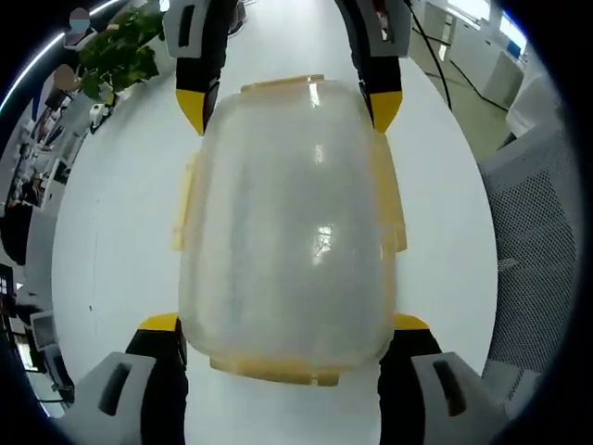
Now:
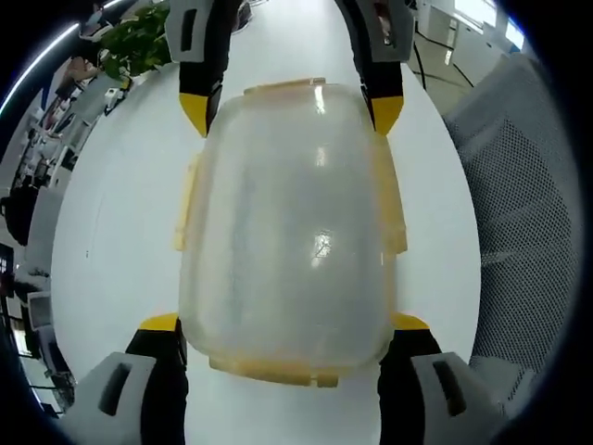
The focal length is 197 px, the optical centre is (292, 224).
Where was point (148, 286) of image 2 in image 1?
hidden
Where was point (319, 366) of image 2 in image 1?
moved
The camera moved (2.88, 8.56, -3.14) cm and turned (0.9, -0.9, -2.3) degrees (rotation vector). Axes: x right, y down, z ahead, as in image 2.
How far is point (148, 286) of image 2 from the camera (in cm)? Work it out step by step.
Match in image 1: hidden, so can't triangulate
Estimated depth ≈ 17.7 cm
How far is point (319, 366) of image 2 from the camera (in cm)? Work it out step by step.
Match in image 1: it moved, so can't triangulate
Estimated depth ≈ 7.2 cm
